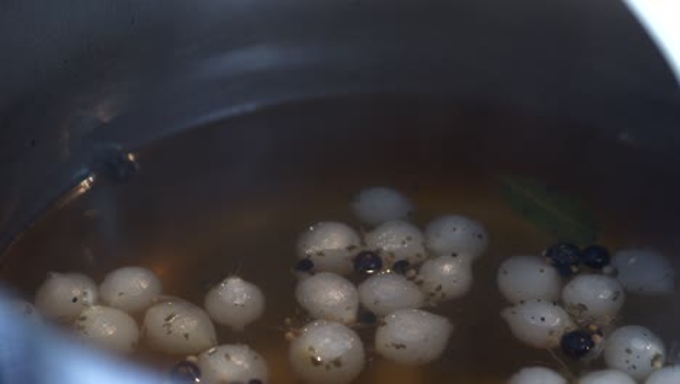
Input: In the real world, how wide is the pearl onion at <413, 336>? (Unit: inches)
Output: Looks like 0.7 in.
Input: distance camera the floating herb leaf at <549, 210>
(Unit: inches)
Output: That's 20.1 in.
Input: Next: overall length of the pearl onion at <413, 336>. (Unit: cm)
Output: close to 2.5 cm
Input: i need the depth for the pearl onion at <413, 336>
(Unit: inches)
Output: 18.2 in from the camera.
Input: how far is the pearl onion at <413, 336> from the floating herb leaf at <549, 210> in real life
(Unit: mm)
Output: Best guess: 82 mm.
